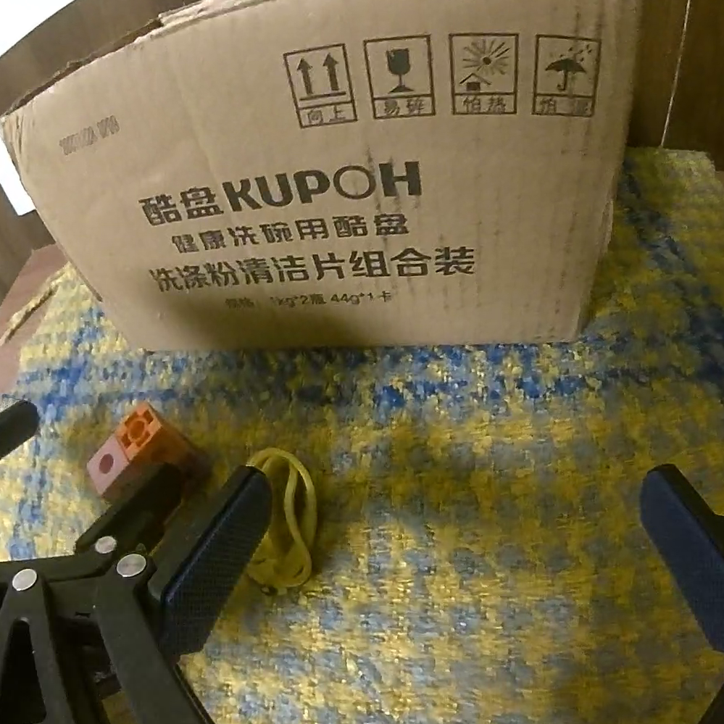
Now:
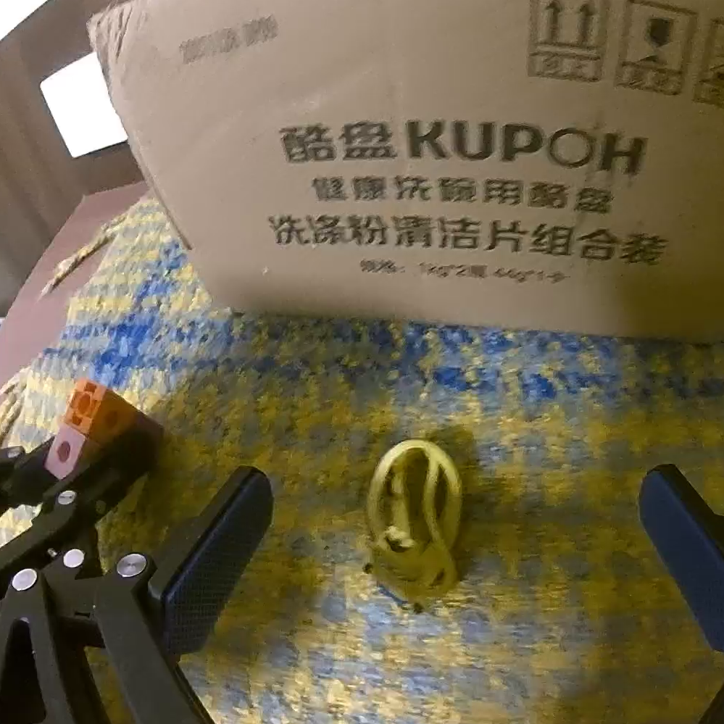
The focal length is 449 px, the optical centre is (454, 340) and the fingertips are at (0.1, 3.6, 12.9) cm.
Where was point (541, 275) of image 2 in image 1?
[371, 295]
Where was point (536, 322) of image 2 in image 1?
[387, 338]
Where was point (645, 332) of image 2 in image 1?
[492, 337]
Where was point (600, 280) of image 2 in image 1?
[425, 294]
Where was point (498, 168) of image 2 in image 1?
[302, 210]
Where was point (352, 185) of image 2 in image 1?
[199, 238]
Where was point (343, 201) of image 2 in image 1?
[197, 252]
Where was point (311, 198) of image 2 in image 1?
[174, 252]
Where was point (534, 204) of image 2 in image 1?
[341, 235]
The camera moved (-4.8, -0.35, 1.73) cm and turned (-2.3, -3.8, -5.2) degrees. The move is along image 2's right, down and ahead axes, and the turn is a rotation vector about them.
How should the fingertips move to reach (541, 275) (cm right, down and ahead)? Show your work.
In image 1: (371, 295)
Lens distortion: small
With the camera's turn undone = (371, 295) rotated by (2.3, 3.8, 5.2) degrees = (406, 271)
Shift in x = 406 − 541 = -135 px
Pixels from centre = 406 − 454 = -48 px
Depth = (focal length × move right − pixels from centre × move ahead) ÷ shift = (449 × (-4.8) − (-48) × 1.73) ÷ (-135) = (-2155.2 − (-83.04)) ÷ (-135) = -2072.16 ÷ (-135) = 15.3 cm
Right of the camera = (x − centre x) × depth ÷ focal length = (541 − 454) × 15.3 ÷ 449 = 3.0 cm
Down from the camera = (y − centre y) × depth ÷ focal length = (275 − 340) × 15.3 ÷ 449 = -2.2 cm
From the fingertips = (right, down, depth) − fingertips = (3.0, -2.2, 15.3) − (0.1, 3.6, 12.9) = (2.9, -5.8, 2.4) cm
Between the fingers? no
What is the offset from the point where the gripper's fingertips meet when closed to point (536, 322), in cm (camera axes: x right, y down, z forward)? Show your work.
In image 1: (387, 338)
Lens distortion: small
With the camera's turn undone = (387, 338) rotated by (2.3, 3.8, 5.2) degrees = (418, 315)
Shift in x = 418 − 536 = -118 px
Pixels from centre = 418 − 454 = -36 px
Depth = (focal length × move right − pixels from centre × move ahead) ÷ shift = (449 × (-4.8) − (-36) × 1.73) ÷ (-118) = (-2155.2 − (-62.28)) ÷ (-118) = -2092.92 ÷ (-118) = 17.7 cm
Right of the camera = (x − centre x) × depth ÷ focal length = (536 − 454) × 17.7 ÷ 449 = 3.2 cm
Down from the camera = (y − centre y) × depth ÷ focal length = (322 − 340) × 17.7 ÷ 449 = -0.7 cm
From the fingertips = (right, down, depth) − fingertips = (3.2, -0.7, 17.7) − (0.1, 3.6, 12.9) = (3.1, -4.3, 4.8) cm
Between the fingers? no
